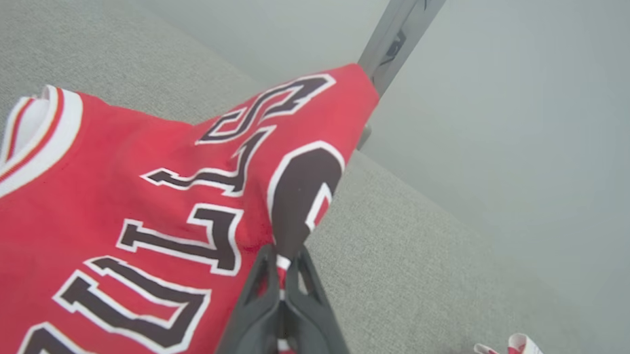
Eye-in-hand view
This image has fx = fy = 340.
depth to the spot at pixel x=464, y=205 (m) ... 0.67
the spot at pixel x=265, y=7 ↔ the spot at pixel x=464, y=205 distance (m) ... 0.52
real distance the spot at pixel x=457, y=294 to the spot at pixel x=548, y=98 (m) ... 0.39
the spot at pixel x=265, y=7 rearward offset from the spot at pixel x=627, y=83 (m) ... 0.13
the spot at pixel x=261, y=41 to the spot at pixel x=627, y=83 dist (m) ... 0.56
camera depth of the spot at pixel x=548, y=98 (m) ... 0.54
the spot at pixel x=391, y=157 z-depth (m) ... 0.69
